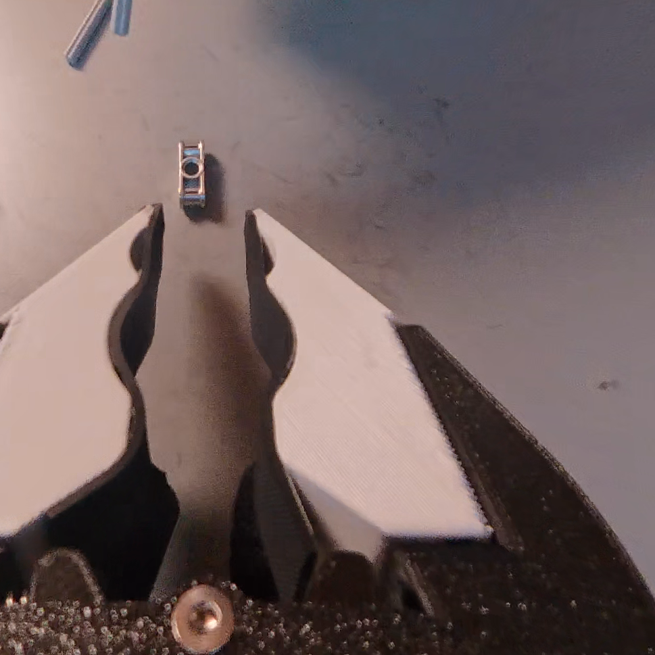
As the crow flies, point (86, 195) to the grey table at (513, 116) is 0.143 m.
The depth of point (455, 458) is 0.080 m.
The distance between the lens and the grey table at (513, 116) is 0.192 m.
